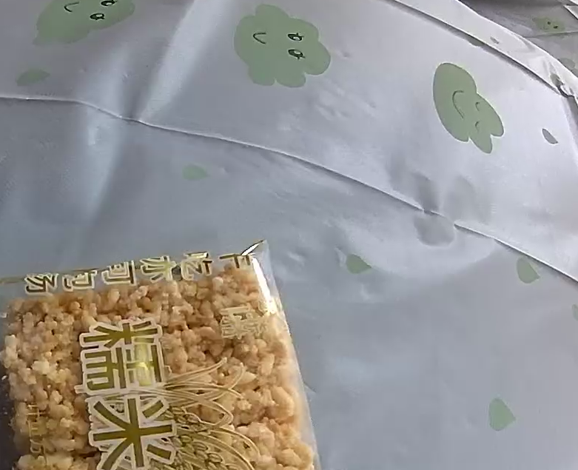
need distance the point at (175,427) to the point at (224,294)
Give it in cm. Answer in a sentence. -> It's about 3 centimetres.
the point at (224,294) further than 6 centimetres from cam
Write 1 for yes and 0 for no. -> 1
camera to the point at (287,345) distance pls
Give it in cm. Tell me briefly. -> Maybe 11 centimetres.
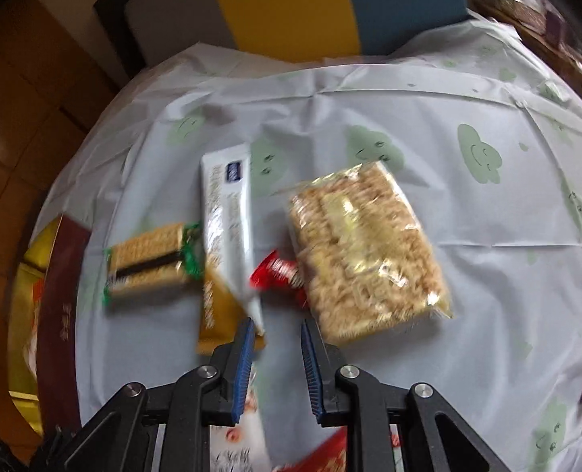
need distance the point at (472,183) to the point at (206,454)
Give it in cm. Answer in a sentence. -> It's about 21 centimetres.
the point at (87,201) further than 20 centimetres from cam
Write 1 for yes and 0 for no. -> 1
camera to the point at (129,236) distance pls
Give it in cm. Tell me briefly. -> Maybe 20 centimetres.
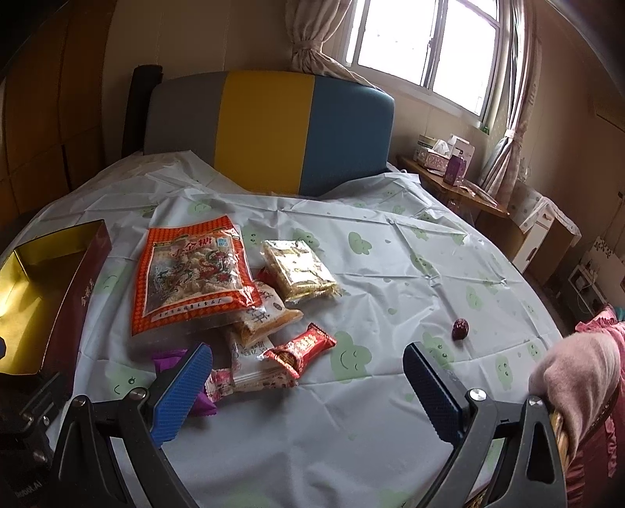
need distance the point at (298,98) to the point at (475,169)
Give it in cm. Answer in a sentence. -> It's about 129 centimetres.
the point at (475,169) further than 300 centimetres from cam
Write 1 for yes and 0 for no. -> 0
camera to the point at (298,98) distance pls
Give it in cm. Tell me briefly. -> Maybe 78 centimetres.
